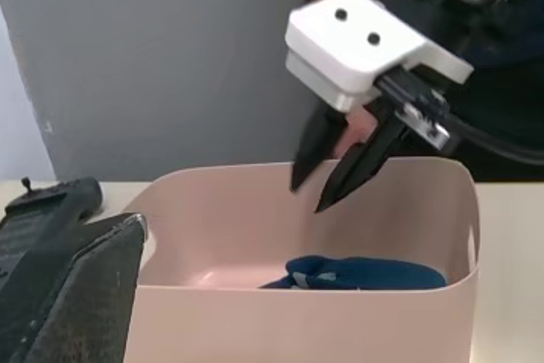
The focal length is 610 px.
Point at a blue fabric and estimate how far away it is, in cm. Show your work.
Location: (310, 272)
Opposite edges: (287, 272), (438, 272)
Size in the image = 438 - 287 = 151 px
True size ≈ 9.6 cm
Depth = focal length · true size / size in the image = 610 · 9.6 / 151 = 38.8 cm
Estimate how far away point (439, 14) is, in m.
0.303
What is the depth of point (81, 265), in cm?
7.5
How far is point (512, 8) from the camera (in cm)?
31.2
